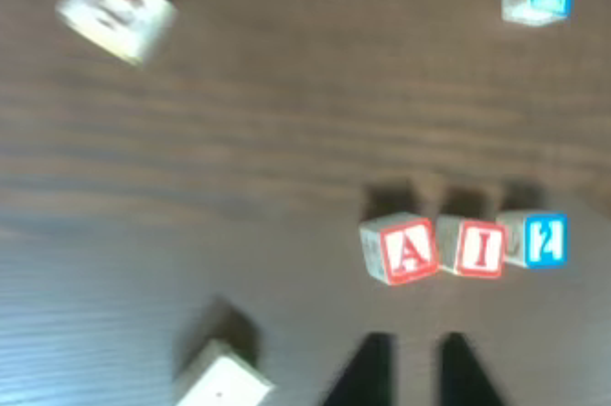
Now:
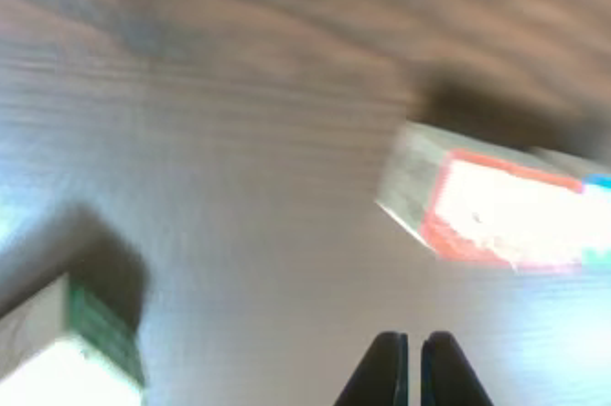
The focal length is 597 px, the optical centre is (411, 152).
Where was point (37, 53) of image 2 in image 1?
[191, 227]
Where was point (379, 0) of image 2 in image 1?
[343, 159]
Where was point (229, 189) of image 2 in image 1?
[291, 275]
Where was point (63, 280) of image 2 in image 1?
[219, 337]
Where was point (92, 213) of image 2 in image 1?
[226, 299]
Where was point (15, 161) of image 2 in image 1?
[189, 280]
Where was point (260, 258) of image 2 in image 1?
[317, 311]
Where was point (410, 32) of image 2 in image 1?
[365, 169]
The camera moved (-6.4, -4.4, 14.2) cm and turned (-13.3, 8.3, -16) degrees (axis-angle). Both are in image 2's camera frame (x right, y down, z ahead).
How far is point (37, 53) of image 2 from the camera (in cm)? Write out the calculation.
Match in image 1: (191, 227)
Lens distortion: small
Corrected for the turn = (191, 227) rotated by (13.3, -8.3, 16) degrees = (91, 8)
Parallax in x = 91 - 37 = 54 px
Pixels from centre = 91 - 411 = -320 px
Depth = (focal length * move right - pixels from centre * move ahead) / parallax = (597 * (-6.4) - (-320) * 14.2) / 54 = (-3820.8 - (-4544)) / 54 = 723.2 / 54 = 13.4 cm
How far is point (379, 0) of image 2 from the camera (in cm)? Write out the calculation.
Match in image 1: (343, 159)
Lens distortion: small
Corrected for the turn = (343, 159) rotated by (13.3, -8.3, 16) degrees = (272, -15)
Parallax in x = 272 - 379 = -107 px
Pixels from centre = 272 - 411 = -139 px
Depth = (focal length * move right - pixels from centre * move ahead) / parallax = (597 * (-6.4) - (-139) * 14.2) / (-107) = (-3820.8 - (-1973.8)) / (-107) = -1847 / (-107) = 17.3 cm
